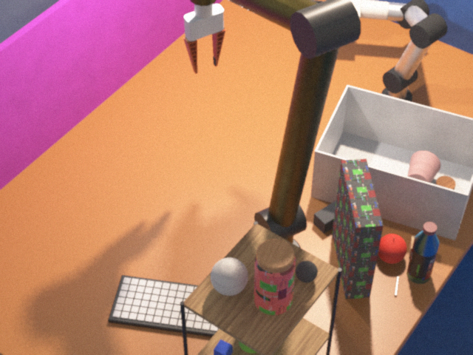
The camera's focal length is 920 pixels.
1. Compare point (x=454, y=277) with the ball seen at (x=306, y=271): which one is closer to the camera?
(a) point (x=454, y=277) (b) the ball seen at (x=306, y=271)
b
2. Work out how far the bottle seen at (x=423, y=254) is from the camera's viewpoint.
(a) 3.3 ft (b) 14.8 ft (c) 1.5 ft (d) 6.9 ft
d
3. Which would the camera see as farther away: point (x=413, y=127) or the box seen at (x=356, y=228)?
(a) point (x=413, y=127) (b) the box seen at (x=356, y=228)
a
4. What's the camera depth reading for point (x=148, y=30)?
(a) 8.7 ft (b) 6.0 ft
a
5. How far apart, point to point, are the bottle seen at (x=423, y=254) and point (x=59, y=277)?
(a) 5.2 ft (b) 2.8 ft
b
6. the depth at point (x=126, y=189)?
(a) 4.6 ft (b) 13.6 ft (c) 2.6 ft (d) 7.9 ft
d
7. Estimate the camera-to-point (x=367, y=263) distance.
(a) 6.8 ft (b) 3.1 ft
a
